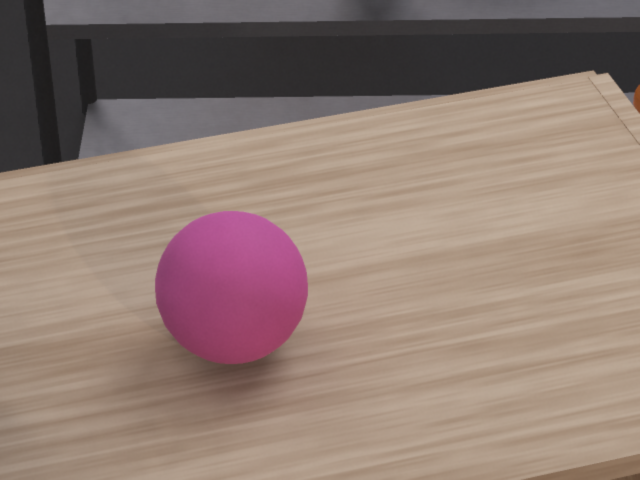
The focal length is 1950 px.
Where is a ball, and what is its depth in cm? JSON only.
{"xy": [231, 287], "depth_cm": 48.7}
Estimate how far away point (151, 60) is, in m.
2.495
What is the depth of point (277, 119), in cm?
234.8
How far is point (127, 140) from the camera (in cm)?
231.7
